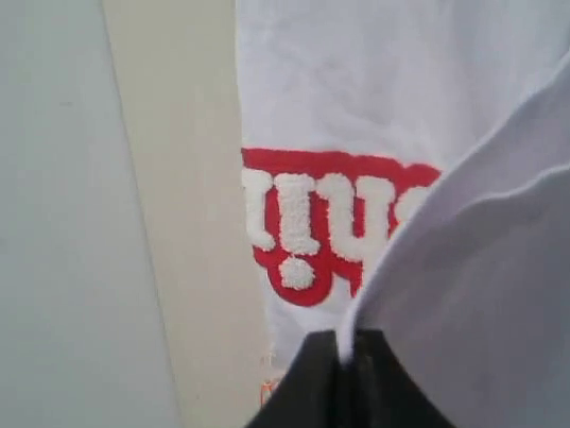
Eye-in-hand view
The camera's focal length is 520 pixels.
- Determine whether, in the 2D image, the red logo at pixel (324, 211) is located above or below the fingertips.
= Above.
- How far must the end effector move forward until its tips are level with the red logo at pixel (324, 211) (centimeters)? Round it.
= 15
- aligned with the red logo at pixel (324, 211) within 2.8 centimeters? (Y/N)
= Y.
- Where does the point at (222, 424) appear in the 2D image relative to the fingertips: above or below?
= Below.
